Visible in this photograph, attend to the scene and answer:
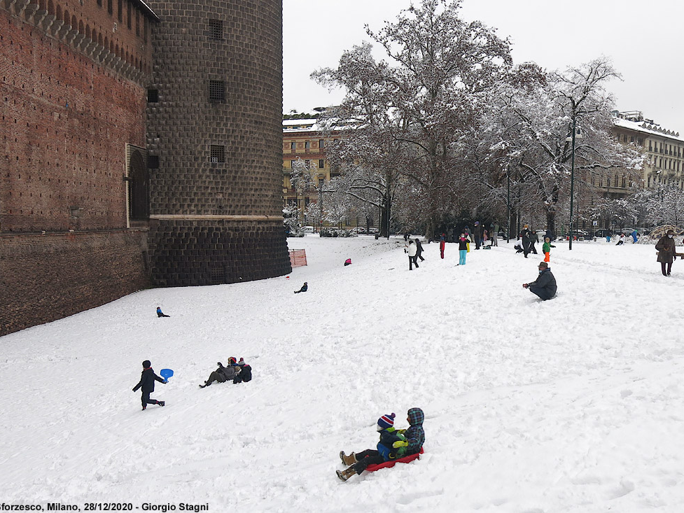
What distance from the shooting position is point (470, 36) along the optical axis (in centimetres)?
3896

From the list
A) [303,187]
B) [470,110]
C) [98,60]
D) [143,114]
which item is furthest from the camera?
[303,187]

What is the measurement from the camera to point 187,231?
93.1 feet

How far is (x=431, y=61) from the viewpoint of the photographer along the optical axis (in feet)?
127

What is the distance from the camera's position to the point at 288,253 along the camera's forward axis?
111ft

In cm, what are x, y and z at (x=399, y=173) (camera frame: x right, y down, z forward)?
(435, -633, 4106)

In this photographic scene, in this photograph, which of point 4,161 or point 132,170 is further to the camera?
point 132,170

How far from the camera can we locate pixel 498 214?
132ft

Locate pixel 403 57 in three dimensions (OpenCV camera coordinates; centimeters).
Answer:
(463, -1497, 4071)

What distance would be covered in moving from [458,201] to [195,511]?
1309 inches

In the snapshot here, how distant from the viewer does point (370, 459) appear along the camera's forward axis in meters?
6.77

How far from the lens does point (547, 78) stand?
38.3 m

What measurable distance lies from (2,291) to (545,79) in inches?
1404

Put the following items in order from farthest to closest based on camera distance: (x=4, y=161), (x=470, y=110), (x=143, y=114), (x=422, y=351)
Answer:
(x=470, y=110), (x=143, y=114), (x=4, y=161), (x=422, y=351)

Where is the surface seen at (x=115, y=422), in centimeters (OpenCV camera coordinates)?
(-441, 323, 1050)

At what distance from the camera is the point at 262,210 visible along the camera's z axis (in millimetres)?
30473

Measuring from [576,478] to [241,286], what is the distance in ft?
76.6

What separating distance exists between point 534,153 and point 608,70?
676 centimetres

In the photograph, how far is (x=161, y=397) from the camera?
1175 centimetres

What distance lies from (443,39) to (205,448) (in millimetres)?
36252

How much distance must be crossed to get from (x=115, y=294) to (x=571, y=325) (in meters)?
20.0

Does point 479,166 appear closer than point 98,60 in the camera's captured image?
No

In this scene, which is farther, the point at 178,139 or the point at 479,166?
the point at 479,166
